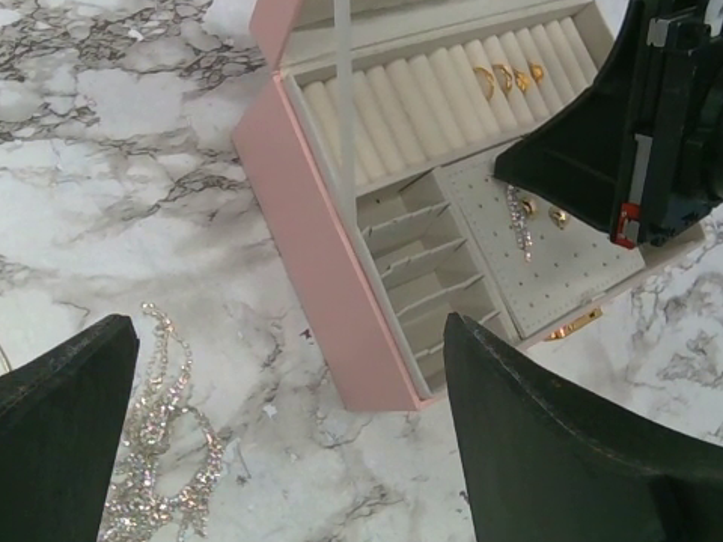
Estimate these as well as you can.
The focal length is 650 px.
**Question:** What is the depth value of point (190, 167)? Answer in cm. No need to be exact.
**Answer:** 36 centimetres.

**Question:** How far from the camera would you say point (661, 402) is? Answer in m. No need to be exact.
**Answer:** 0.48 metres.

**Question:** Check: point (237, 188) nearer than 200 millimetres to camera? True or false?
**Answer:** False.

